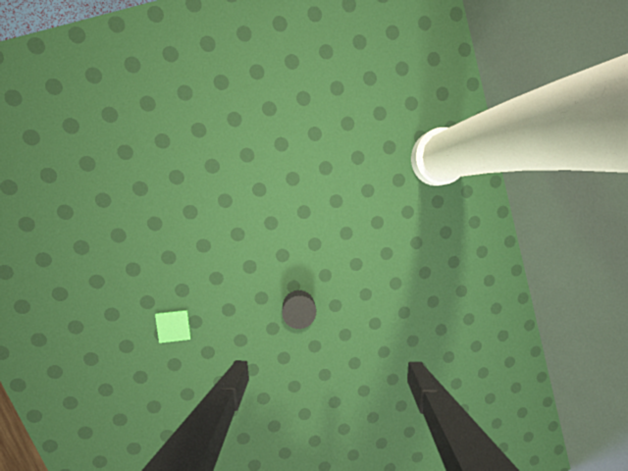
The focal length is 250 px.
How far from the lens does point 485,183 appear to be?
0.438 metres

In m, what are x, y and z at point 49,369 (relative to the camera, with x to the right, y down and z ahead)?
(-0.409, 0.207, 0.390)

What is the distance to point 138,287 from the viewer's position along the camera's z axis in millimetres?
393

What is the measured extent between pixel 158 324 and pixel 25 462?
22.68 inches

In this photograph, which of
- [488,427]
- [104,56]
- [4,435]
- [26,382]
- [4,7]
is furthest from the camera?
[4,7]

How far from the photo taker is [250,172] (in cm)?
39.5

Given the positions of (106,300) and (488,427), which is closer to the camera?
(106,300)

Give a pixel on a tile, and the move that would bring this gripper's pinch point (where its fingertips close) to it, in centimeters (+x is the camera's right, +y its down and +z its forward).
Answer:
[173,326], offset (-23.1, 6.0, 24.4)

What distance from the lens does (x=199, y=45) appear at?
371mm

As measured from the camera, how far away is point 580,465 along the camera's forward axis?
48.8cm

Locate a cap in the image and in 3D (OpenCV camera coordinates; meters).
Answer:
(298, 309), at (-0.024, 0.115, 0.393)

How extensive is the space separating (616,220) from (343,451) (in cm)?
53.8

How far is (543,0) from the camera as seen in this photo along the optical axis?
1.004 ft

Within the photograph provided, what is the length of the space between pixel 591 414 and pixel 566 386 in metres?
0.044

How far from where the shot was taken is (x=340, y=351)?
438 mm

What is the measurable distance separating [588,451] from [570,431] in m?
0.032

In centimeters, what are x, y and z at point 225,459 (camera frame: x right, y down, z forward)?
(-15.3, 38.6, 43.4)

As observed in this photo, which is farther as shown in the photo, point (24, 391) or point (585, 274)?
point (24, 391)

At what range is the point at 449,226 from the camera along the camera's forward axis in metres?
0.438
